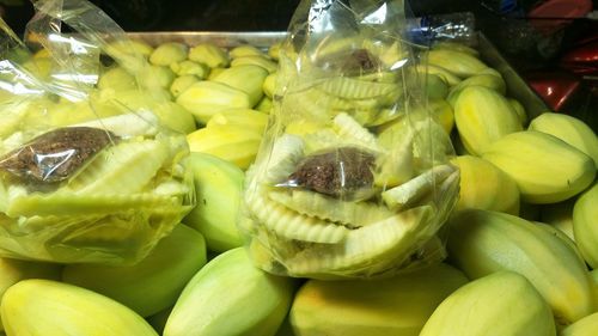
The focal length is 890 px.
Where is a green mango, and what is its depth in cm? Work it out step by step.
Location: (146, 273)
Endpoints: (65, 281), (205, 257)
Span in pixels = sqrt((205 - 65)^2 + (281 - 257)^2) = 142 px
Real span: about 10.2 cm
Depth = focal length * real span / span in pixels = 890 * 10.2 / 142 = 63.9 cm
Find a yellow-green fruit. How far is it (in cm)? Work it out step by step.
Location: (373, 304)
Endpoints: (290, 318), (467, 281)
Span in pixels = sqrt((467 - 290)^2 + (318 - 281)^2) = 181 px
Real span: about 12.4 cm
Depth = focal length * real span / span in pixels = 890 * 12.4 / 181 = 61.0 cm
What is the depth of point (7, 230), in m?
0.597
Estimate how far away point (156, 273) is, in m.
0.634
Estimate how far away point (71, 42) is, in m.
0.679
